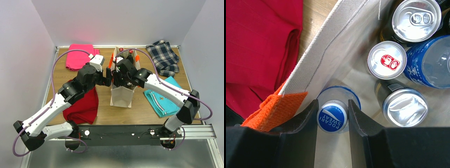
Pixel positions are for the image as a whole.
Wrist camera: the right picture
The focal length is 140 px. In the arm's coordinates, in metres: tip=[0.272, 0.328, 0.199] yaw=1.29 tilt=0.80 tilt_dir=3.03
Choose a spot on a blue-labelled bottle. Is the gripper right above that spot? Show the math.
Blue-labelled bottle: at (429, 66)
Spot straight below the gripper: (333, 103)
Error right in the picture ≈ 0.103 m
Error up in the picture ≈ 0.038 m
Picture right, in the arm's axes = (cos(yaw), sin(yaw)) = (cos(1.29), sin(1.29)) = (0.277, 0.961)
Picture up, in the arm's axes = (-sin(yaw), cos(yaw)) = (-0.961, 0.277)
Move = error right × picture right + error up × picture up = 0.103 × (0.277, 0.961) + 0.038 × (-0.961, 0.277) = (-0.008, 0.110) m
Goal = tip + move = (0.272, 0.328) + (-0.008, 0.110) = (0.264, 0.438) m
Length of the move = √((-0.008)² + 0.110²) = 0.110 m
Lined up (within 0.02 m)? 0.110 ≥ 0.02, so no
